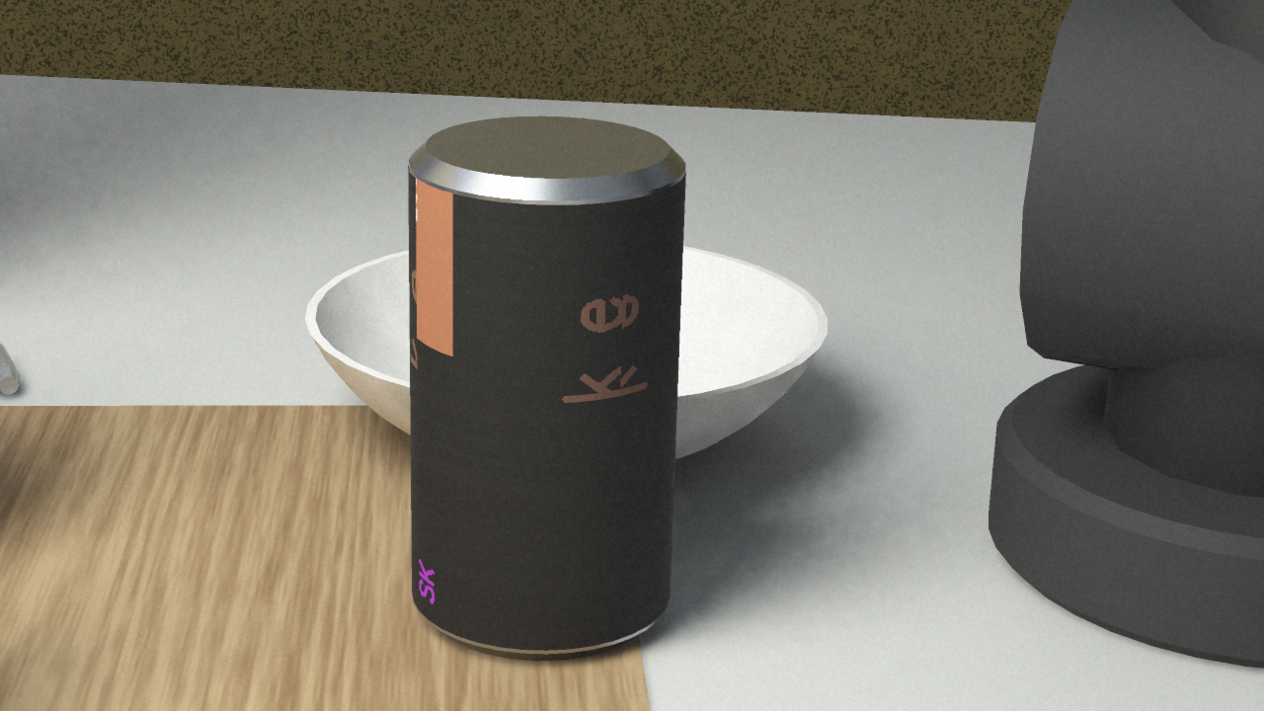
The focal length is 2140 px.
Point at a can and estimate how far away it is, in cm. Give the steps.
Pixel: (543, 382)
Edges: (547, 117), (547, 660)
Span in the image = 660 - 117 = 543 px
Actual span ≈ 13.3 cm
Depth = focal length · actual span / span in the image = 2140 · 13.3 / 543 = 52.4 cm
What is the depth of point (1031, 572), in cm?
56.3
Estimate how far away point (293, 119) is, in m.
1.021
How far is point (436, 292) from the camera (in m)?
0.497
